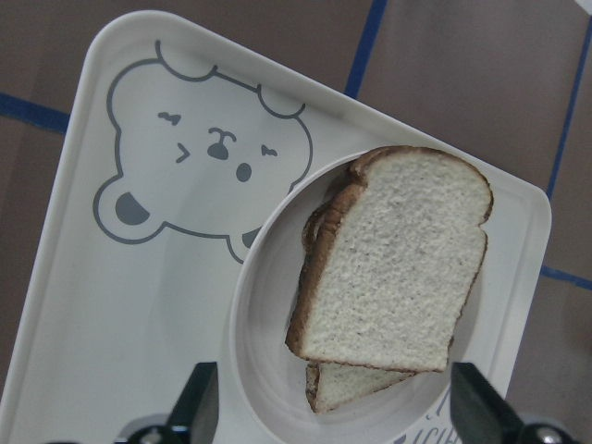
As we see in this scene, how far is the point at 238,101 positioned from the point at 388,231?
4.38 inches

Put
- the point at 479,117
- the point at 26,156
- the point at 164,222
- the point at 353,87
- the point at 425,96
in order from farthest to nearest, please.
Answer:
the point at 479,117
the point at 425,96
the point at 353,87
the point at 164,222
the point at 26,156

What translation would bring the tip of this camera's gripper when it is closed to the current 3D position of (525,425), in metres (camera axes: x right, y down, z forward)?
(0.047, -0.006, -0.050)

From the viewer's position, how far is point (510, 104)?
13.96 inches

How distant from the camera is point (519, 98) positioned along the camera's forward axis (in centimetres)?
36.0

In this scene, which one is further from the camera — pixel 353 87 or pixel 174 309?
pixel 353 87

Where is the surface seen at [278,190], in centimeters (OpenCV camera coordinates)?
(-1.2, -1.8, 25.2)

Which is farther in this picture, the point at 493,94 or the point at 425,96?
the point at 493,94

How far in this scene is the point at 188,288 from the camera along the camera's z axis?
0.23 meters

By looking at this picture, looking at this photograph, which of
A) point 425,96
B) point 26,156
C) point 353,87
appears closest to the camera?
point 26,156

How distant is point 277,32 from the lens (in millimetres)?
243

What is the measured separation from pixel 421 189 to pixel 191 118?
133 mm

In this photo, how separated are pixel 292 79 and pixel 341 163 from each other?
0.183 ft

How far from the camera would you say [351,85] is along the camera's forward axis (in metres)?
0.27

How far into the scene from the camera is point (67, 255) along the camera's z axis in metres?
0.20

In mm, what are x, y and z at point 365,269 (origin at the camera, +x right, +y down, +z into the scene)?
(38, 28, 246)

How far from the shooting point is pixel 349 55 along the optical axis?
0.27 meters

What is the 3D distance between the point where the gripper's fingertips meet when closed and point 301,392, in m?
0.13

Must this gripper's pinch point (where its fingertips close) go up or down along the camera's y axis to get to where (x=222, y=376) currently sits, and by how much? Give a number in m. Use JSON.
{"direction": "down", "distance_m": 0.032}

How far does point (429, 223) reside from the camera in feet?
0.83

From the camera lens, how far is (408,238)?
0.25 meters

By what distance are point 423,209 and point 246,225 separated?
0.337 ft

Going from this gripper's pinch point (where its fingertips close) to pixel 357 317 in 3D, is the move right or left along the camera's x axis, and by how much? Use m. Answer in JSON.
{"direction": "right", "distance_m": 0.022}

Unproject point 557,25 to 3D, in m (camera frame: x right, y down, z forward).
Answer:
(0.227, -0.173, 0.375)

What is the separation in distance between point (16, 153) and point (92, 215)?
4.1cm

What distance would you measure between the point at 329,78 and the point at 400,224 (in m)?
0.10

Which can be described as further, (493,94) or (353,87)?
(493,94)
